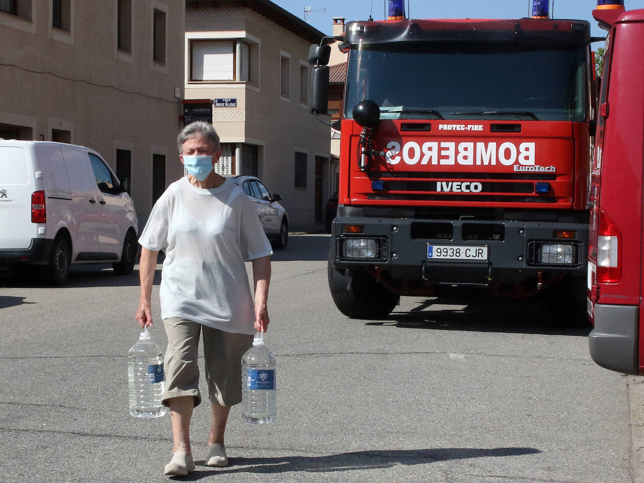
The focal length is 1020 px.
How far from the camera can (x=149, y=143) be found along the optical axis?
27414 mm

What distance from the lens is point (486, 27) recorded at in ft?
31.2

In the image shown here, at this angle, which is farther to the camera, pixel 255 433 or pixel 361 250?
pixel 361 250

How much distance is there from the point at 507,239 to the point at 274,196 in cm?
1432

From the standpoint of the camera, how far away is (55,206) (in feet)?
44.2

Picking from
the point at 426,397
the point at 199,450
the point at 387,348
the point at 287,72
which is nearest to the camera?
the point at 199,450

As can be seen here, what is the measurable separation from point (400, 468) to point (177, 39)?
25532mm

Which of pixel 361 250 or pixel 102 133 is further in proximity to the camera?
pixel 102 133

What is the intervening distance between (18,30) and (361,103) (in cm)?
1368

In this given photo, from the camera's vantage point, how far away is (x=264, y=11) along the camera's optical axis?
3570 centimetres

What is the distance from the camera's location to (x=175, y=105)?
28.7 m

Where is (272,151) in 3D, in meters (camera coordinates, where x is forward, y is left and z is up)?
(37.67, 1.82, 3.35)

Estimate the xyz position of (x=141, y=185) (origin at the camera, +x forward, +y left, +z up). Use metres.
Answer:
(26.95, 4.76, 1.48)

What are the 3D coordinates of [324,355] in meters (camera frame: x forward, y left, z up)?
(8.16, -0.02, -0.92)

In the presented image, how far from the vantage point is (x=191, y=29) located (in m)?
35.0

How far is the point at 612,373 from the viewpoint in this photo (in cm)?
767

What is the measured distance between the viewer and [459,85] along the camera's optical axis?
9465 millimetres

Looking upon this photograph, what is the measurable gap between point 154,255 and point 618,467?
250 cm

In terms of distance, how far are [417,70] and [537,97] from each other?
113 centimetres

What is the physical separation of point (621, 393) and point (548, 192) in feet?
9.06

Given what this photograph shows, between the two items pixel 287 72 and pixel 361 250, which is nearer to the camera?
pixel 361 250

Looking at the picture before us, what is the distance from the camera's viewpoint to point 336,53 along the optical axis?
65926mm

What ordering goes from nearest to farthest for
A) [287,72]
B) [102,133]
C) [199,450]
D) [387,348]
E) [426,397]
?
[199,450], [426,397], [387,348], [102,133], [287,72]
